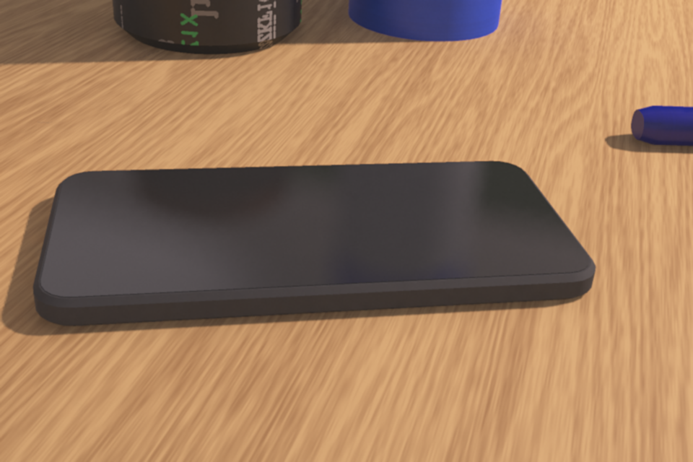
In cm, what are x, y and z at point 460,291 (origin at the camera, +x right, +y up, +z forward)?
(2.9, -1.5, 22.4)

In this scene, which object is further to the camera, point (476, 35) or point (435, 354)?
point (476, 35)

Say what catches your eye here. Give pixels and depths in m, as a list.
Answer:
- phone (301, 242): 0.235 m

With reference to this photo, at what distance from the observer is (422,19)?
1.340 ft

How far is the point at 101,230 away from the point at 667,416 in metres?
0.148

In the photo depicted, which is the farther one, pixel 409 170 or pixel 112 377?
pixel 409 170

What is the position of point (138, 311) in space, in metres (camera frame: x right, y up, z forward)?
(-0.050, -0.019, 0.210)

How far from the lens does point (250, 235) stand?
0.775 feet

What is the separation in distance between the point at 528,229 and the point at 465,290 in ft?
0.115

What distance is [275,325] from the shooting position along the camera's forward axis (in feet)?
0.708

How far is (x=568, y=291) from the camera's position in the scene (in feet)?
0.754

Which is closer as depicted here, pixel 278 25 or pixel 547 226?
pixel 547 226

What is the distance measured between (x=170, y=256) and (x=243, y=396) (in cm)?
4.9

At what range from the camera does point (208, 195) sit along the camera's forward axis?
25.4 centimetres

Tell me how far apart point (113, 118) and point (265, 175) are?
82mm

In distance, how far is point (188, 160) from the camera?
29.1 centimetres

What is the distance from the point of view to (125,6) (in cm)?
37.8

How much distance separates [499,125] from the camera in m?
0.332
